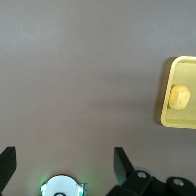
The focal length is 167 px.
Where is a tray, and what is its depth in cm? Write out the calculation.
Pixel: (190, 64)
Edges: (185, 128), (190, 56)
Size in pixels = sqrt((190 - 185)^2 + (128 - 56)^2) = 72 px
Actual size: about 25.6 cm
Distance = focal length * actual size / size in pixels = 167 * 25.6 / 72 = 59.4 cm
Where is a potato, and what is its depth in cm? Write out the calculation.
Pixel: (179, 97)
Edges: (175, 110), (182, 85)
Size in pixels = sqrt((182 - 175)^2 + (110 - 85)^2) = 26 px
Actual size: about 8.8 cm
Distance = focal length * actual size / size in pixels = 167 * 8.8 / 26 = 56.5 cm
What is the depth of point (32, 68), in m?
0.589
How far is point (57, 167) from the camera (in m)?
0.687
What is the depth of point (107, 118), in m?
0.624
